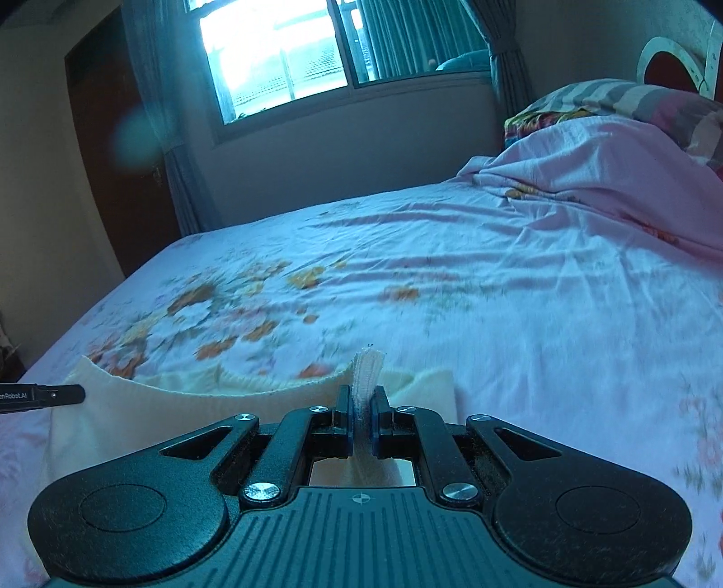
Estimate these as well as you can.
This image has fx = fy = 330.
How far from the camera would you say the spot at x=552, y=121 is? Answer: It's 61 cm away.
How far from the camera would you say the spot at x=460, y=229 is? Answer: It's 61 cm away.
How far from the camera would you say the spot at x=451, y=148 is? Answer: It's 157 cm away.
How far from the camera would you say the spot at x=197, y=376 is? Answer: It's 38 cm away.
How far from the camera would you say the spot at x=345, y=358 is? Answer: It's 36 cm away.
